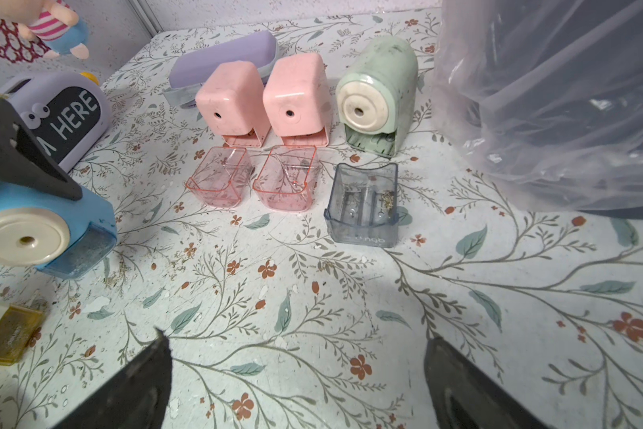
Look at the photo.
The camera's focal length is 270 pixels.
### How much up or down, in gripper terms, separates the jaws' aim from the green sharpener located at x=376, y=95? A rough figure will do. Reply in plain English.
For the arm to point straight at the green sharpener located at x=376, y=95, its up/down shift in the gripper's own frame is 7 centimetres up.

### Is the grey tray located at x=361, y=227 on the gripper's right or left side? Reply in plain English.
The grey tray located at x=361, y=227 is positioned to the gripper's right.

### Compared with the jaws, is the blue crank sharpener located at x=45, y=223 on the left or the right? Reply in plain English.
With the gripper as reference, the blue crank sharpener located at x=45, y=223 sits to the left.

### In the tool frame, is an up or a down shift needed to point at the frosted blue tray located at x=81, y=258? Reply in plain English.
To aim directly at the frosted blue tray located at x=81, y=258, the end effector must shift, in its own frame, down.

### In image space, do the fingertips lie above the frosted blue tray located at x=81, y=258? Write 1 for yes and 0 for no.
0.

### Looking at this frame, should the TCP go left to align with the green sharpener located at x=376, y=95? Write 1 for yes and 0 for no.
0

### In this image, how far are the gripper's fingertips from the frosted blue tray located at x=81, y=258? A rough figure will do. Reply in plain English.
The distance from the fingertips to the frosted blue tray located at x=81, y=258 is 23 centimetres.

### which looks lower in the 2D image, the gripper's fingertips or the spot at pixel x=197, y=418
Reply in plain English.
The spot at pixel x=197, y=418 is lower in the 2D image.

